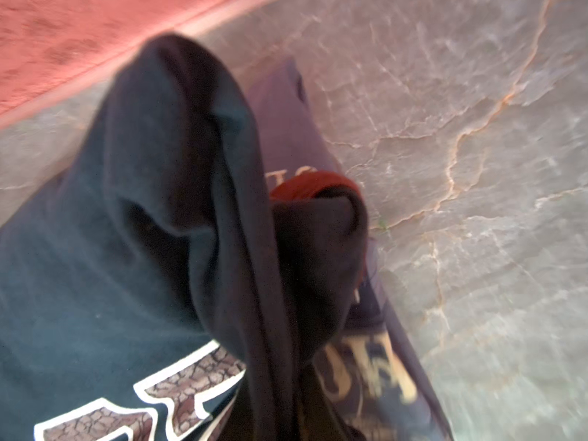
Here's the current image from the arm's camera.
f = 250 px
<question>Can you tell me which is farther away, the spot at pixel (527,17) or the spot at pixel (59,139)? Answer in a sentence.</question>
<answer>Checking the spot at pixel (527,17) against the spot at pixel (59,139), the farther from the camera turns out to be the spot at pixel (59,139).</answer>
<question>what depth is the spot at pixel (45,166) at
Answer in mm. Answer in a sentence.</question>
<answer>The camera is separated from the spot at pixel (45,166) by 222 mm.</answer>
<question>How much farther into the scene does the spot at pixel (436,222) lie than the spot at pixel (27,267), in mm? Answer in a sentence.</question>
<answer>Taking the spot at pixel (27,267) as the reference, the spot at pixel (436,222) is farther away by 88 mm.</answer>
<question>Which is closer to the camera if you compare the spot at pixel (7,292) and the spot at pixel (562,254)? Answer in a sentence.</question>
<answer>The nearer to the camera, of the spot at pixel (7,292) and the spot at pixel (562,254), is the spot at pixel (7,292).</answer>
<question>What distance separates the spot at pixel (7,292) from the spot at pixel (59,139), in mm? Reply in plain English.</question>
<answer>Straight-line distance, the spot at pixel (7,292) to the spot at pixel (59,139): 194 mm.</answer>
